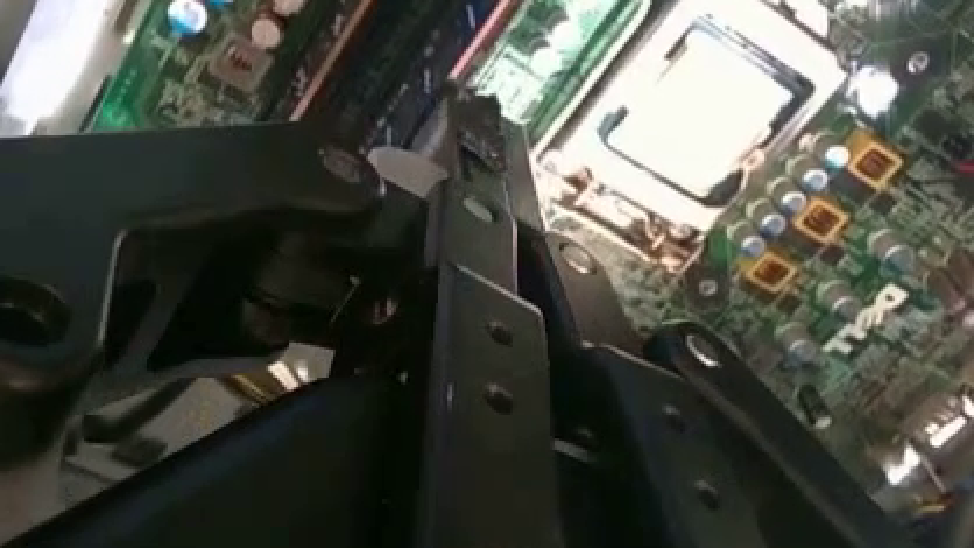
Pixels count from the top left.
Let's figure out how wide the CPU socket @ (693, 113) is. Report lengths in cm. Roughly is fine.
Approximately 6 centimetres

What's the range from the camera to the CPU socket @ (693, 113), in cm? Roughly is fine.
Approximately 21 centimetres

